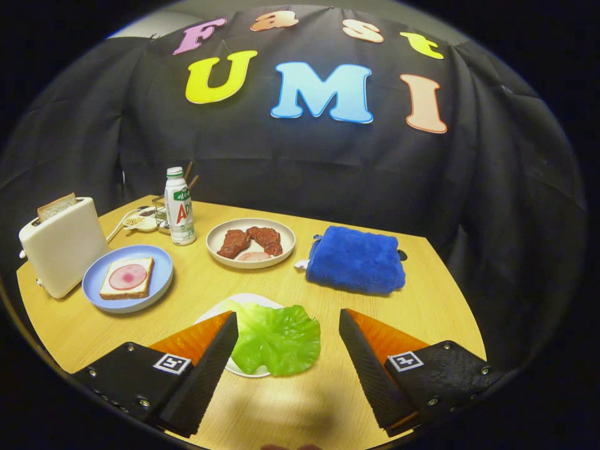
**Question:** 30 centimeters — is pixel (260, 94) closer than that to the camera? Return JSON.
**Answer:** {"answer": false}

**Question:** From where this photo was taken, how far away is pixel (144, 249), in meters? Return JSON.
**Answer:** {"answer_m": 0.338}

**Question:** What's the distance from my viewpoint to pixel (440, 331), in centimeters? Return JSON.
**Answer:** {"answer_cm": 22.1}

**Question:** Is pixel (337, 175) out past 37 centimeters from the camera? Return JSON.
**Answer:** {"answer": true}

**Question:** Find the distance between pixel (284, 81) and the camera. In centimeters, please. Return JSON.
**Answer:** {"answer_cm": 45.3}

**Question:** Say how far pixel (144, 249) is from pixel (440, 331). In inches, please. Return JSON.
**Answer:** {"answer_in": 22.7}

